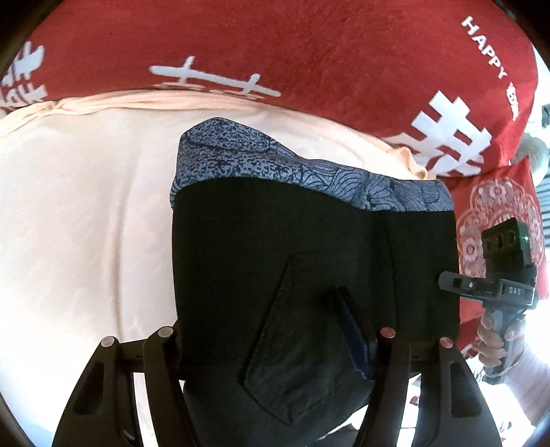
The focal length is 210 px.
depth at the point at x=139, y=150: 19.1 centimeters.
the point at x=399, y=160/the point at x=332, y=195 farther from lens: The point at x=399, y=160.
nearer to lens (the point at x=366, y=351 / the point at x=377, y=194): The point at x=366, y=351.
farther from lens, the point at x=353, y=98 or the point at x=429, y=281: The point at x=353, y=98.
